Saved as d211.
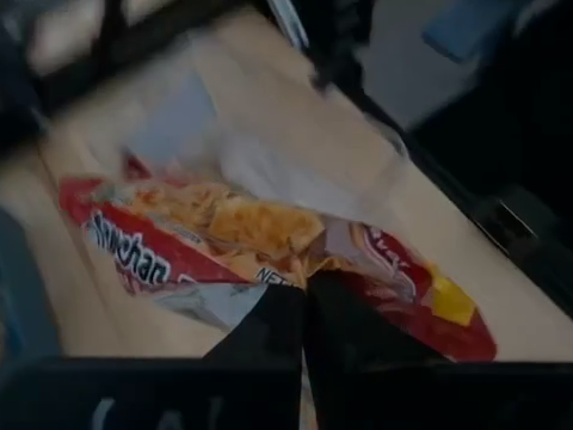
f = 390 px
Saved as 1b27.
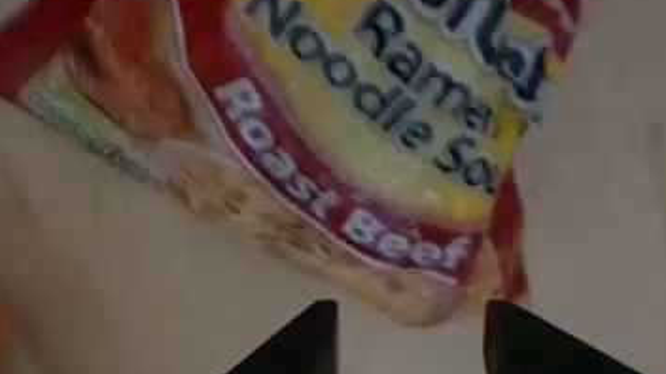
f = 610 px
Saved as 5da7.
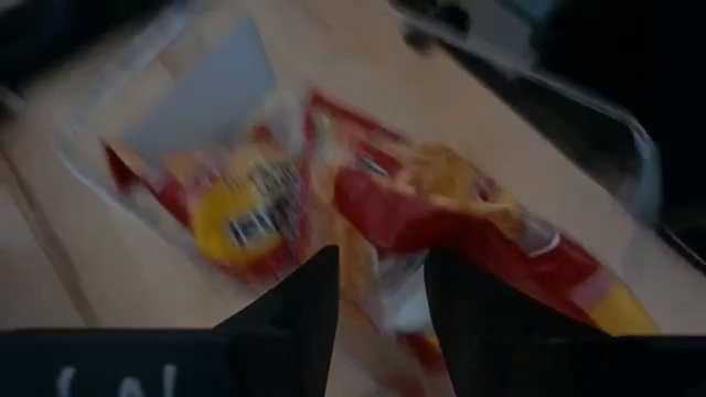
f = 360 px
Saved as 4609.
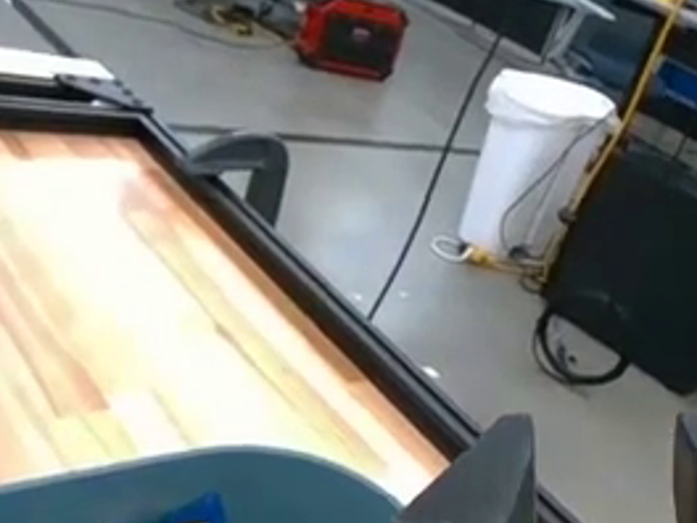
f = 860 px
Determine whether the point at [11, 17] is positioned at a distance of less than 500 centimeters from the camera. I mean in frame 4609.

Yep.

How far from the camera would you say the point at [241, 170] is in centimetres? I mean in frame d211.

Estimated at 40.9 centimeters.

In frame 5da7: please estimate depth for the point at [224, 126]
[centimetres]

25.6 centimeters from the camera.

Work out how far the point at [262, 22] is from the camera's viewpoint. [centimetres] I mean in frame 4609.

Maybe 477.1 centimeters.

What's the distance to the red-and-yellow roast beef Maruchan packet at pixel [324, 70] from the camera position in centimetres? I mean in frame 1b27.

Roughly 10.7 centimeters from the viewpoint.

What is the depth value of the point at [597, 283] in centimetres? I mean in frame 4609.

That's 249.4 centimeters.

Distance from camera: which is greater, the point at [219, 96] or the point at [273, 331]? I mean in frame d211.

The point at [219, 96], it's more distant.

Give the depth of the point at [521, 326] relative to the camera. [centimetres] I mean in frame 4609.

Estimated at 250.6 centimeters.

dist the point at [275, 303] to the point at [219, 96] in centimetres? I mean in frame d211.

I'd say 41.8 centimeters.

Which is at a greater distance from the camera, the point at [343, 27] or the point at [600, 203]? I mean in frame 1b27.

The point at [600, 203] is more distant.

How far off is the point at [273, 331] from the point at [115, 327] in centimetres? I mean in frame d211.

34.4 centimeters or so.

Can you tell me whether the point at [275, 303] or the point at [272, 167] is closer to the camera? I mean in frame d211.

The point at [275, 303] is closer to the camera.

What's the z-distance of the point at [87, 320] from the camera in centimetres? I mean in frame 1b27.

Around 16.5 centimeters.

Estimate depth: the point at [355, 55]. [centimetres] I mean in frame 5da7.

The depth is 29.3 centimeters.

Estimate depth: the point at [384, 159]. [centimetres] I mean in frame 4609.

The camera is 352.3 centimeters from the point at [384, 159].

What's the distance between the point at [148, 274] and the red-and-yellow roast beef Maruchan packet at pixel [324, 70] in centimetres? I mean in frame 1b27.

~8.7 centimeters

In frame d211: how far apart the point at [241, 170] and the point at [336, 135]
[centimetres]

10.7 centimeters

